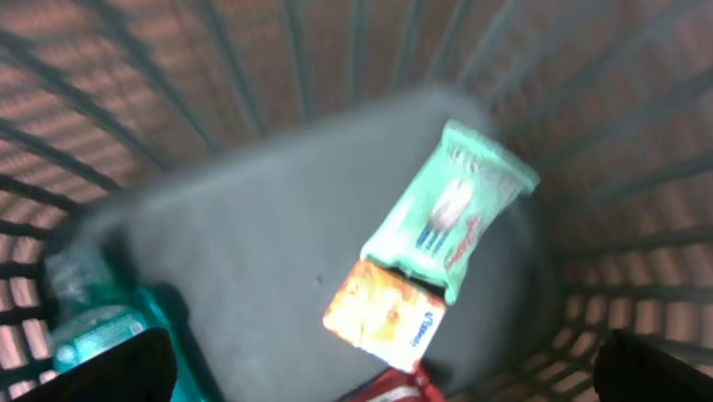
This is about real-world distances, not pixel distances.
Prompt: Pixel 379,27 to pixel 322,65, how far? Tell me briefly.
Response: The estimated distance from pixel 322,65 to pixel 379,27 is 4.1 cm.

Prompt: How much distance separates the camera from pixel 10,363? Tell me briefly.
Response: Pixel 10,363 lies at roughly 26.5 cm from the camera.

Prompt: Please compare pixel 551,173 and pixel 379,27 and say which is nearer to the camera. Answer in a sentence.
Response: Measured from the camera, the closer of pixel 551,173 and pixel 379,27 is pixel 379,27.

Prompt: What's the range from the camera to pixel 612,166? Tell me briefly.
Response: The z-distance from the camera to pixel 612,166 is 25.3 cm.

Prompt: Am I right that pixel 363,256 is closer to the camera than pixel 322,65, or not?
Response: nope

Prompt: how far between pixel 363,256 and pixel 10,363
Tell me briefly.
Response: Pixel 363,256 and pixel 10,363 are 22.3 cm apart.

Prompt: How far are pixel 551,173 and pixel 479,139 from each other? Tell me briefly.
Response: Between pixel 551,173 and pixel 479,139, the distance is 6.8 cm.

